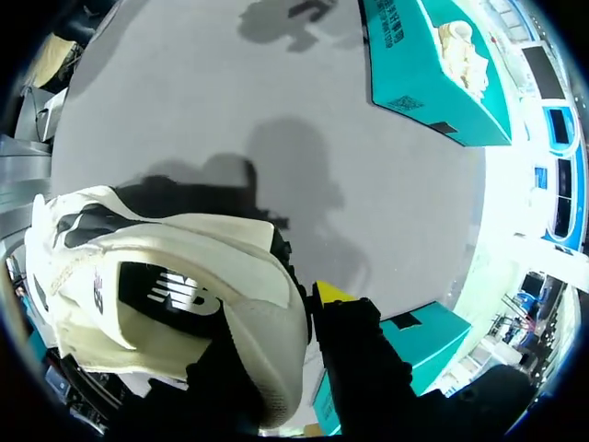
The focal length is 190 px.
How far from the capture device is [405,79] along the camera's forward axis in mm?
176

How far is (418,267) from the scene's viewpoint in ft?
1.084

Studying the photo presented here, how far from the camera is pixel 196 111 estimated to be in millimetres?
203

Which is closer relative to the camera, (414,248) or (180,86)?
(180,86)

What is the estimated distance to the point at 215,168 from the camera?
0.731 feet

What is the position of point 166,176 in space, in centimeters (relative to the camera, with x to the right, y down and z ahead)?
(-17.2, -4.6, 20.8)

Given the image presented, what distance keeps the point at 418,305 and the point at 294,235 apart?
35.6 cm

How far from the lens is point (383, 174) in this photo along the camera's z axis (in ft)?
0.904

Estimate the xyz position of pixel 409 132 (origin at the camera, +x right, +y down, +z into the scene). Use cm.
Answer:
(19.1, -13.7, 27.6)

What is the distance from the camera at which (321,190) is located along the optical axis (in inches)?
10.15

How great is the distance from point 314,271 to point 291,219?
0.086 metres

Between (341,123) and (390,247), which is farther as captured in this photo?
(390,247)

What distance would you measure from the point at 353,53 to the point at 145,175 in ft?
1.189

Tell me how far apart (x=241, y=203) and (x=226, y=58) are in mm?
208

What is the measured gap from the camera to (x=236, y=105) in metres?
0.214

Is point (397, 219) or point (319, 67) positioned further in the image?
point (397, 219)

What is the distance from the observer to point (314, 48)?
8.57 inches

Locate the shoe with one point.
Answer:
(166,295)
